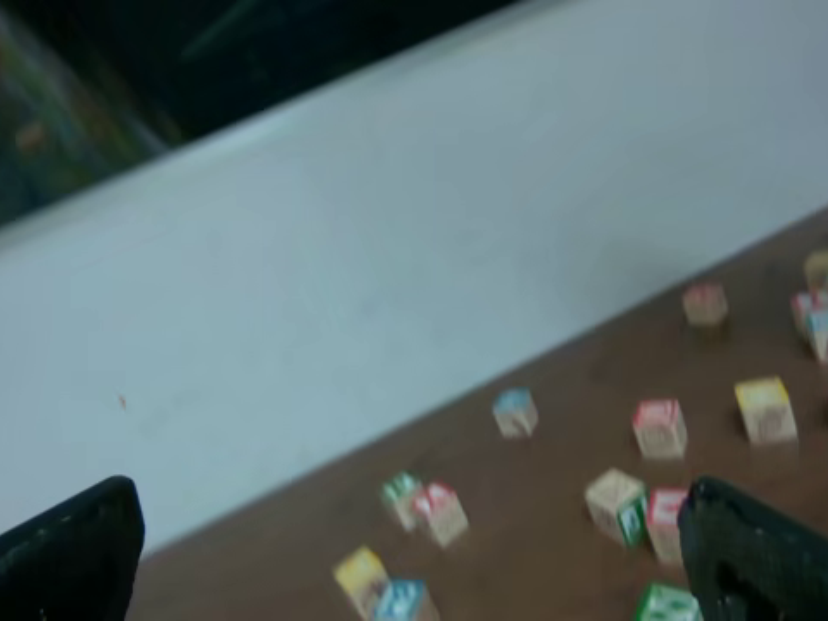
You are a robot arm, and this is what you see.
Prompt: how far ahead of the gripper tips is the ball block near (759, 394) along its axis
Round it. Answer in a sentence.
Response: The approach-axis offset between the TCP and the ball block near (759, 394) is 26 centimetres.

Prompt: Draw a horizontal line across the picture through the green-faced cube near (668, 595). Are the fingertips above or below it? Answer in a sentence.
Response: In the picture, the fingertips are above the green-faced cube near (668, 595).

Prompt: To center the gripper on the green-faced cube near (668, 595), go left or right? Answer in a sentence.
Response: Aligning the TCP with the green-faced cube near (668, 595) requires a shift to the right.

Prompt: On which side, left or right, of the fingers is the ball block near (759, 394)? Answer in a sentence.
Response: Aligning the TCP with the ball block near (759, 394) requires a shift to the right.

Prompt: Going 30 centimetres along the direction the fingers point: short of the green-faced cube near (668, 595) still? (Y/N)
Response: N

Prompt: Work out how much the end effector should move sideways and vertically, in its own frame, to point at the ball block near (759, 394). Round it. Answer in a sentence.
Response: The alignment correction needed for the ball block near (759, 394) in gripper coordinates is 25 centimetres to the right and 16 centimetres down.

